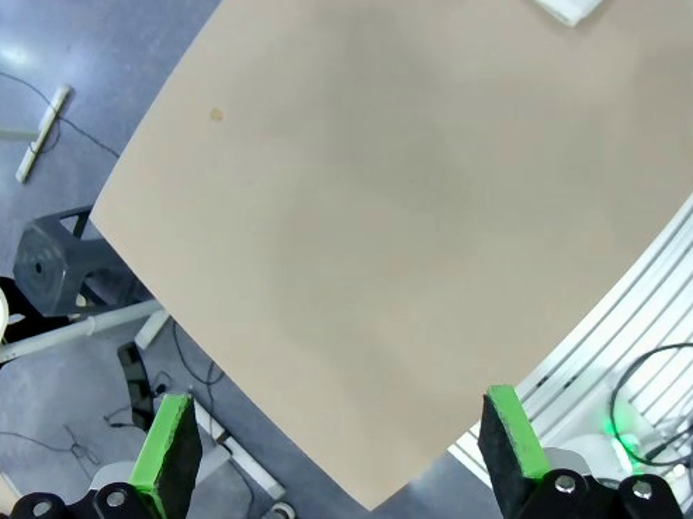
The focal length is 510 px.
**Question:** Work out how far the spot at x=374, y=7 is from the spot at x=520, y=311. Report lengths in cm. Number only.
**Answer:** 38.7

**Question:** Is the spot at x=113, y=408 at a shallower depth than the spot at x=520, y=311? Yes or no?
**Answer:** no

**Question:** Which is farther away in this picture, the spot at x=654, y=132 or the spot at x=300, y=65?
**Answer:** spot at x=300, y=65

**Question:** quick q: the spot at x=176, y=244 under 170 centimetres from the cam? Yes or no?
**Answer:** yes

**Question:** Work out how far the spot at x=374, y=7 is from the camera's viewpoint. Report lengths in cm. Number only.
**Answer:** 55.3

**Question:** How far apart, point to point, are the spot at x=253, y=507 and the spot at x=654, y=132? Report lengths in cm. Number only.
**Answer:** 179.2

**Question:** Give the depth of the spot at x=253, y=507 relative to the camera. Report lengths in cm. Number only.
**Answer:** 174.2

